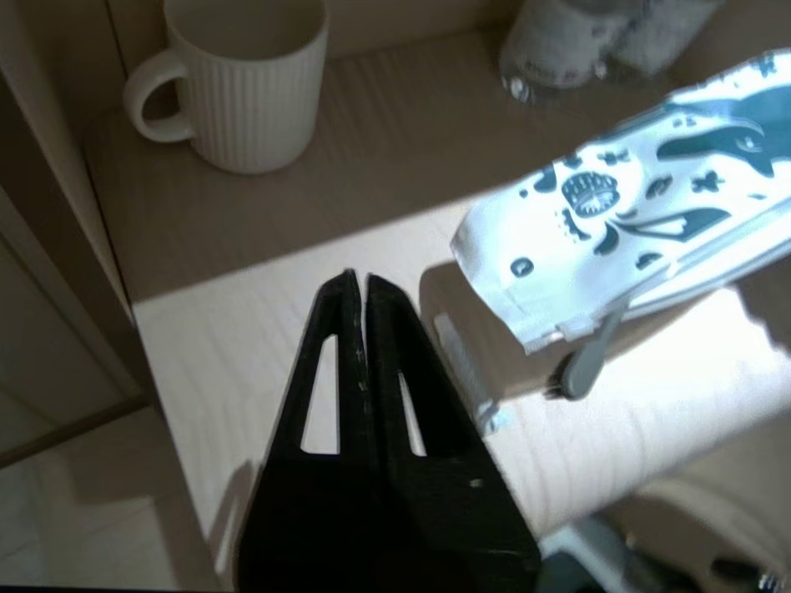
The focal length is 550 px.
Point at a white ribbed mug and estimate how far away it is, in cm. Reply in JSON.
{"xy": [249, 123], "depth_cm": 31.8}
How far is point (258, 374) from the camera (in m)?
0.305
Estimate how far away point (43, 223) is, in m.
0.209
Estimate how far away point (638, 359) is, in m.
0.332
